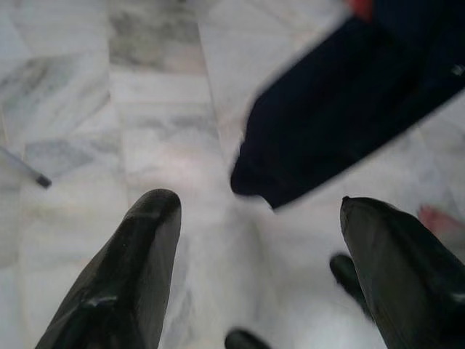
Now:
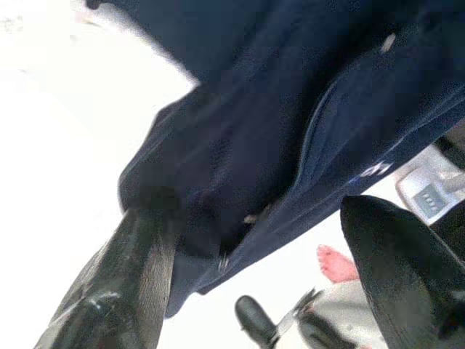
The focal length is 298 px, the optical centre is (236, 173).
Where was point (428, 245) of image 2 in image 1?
on the gripper
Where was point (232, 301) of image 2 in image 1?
[329, 257]
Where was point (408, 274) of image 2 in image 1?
on the gripper
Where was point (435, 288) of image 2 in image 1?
on the gripper
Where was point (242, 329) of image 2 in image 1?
[339, 283]
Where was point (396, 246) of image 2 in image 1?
on the gripper
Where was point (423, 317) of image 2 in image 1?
on the gripper
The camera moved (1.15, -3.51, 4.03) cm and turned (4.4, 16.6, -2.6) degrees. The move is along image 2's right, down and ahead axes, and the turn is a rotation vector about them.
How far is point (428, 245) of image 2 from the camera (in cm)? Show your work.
In image 1: it moves with the camera, so can't triangulate
Depth ~ 6.8 cm
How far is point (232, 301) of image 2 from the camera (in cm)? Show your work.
In image 1: (329, 257)
Lens distortion: small
With the camera's turn undone = (329, 257) rotated by (-4.4, -16.6, 2.6) degrees = (237, 280)
Parallax in y = 280 - 301 = -21 px
Pixels from centre = 280 - 173 = 107 px
Depth = (focal length * move down - pixels from centre * move ahead) / parallax = (298 * (-3.51) - 107 * 4.03) / (-21) = (-1045.98 - 431.21) / (-21) = -1477.19 / (-21) = 70.3 cm
